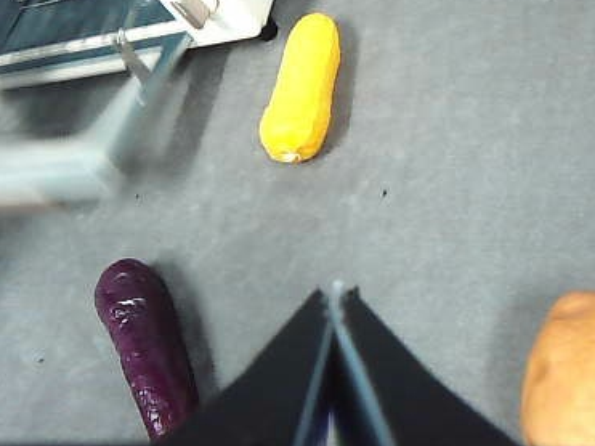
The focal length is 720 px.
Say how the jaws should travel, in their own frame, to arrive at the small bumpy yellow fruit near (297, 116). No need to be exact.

You'd move 1 in left, 3 in down and 14 in forward.

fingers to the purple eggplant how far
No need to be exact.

Distance from the fingertips to the purple eggplant: 14 in.

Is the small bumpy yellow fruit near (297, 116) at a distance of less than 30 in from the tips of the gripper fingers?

Yes

